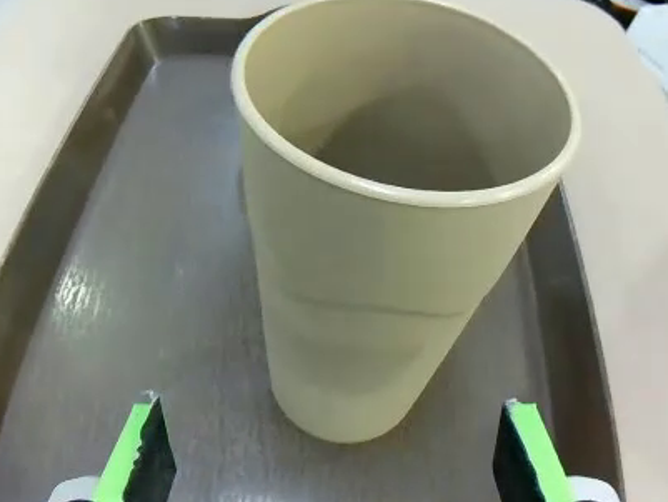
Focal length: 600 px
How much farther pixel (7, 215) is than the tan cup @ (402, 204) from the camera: 20 cm.
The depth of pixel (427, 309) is 15 cm.
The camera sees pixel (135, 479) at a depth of 11 cm.
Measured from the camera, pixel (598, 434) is 24 cm away.
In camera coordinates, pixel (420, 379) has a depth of 21 cm.
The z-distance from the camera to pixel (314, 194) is 13 cm.
